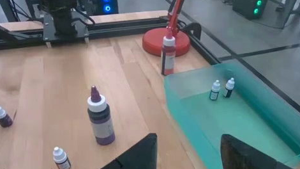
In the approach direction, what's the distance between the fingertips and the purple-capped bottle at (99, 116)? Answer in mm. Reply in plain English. Projected onto the approach axis, the distance from the fingertips to the purple-capped bottle at (99, 116) comes to 207 mm.
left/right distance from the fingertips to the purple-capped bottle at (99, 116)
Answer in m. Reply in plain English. Measured sideways from the fingers, the position of the purple-capped bottle at (99, 116) is 0.121 m to the left.
